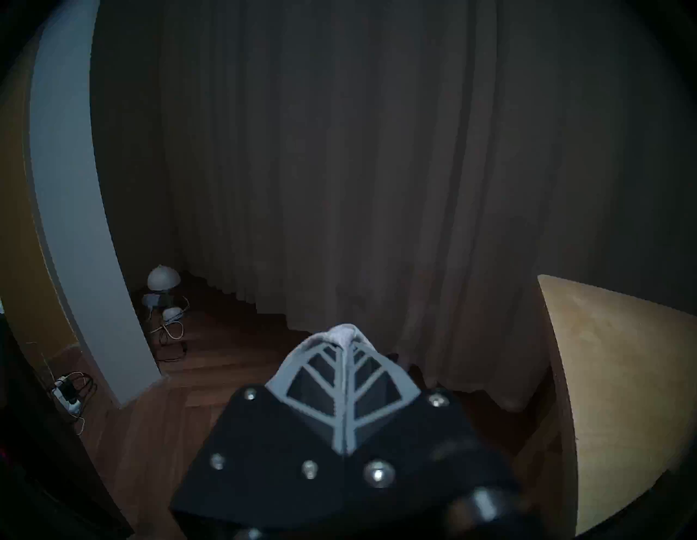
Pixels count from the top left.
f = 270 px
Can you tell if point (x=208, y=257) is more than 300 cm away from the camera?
Nope
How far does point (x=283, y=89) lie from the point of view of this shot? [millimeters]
970 mm
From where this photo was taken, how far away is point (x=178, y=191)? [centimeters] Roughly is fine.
161 cm
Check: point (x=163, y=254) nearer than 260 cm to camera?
Yep
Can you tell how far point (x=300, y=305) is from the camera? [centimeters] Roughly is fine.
133 cm
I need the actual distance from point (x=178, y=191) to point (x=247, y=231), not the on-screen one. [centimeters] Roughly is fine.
68 cm
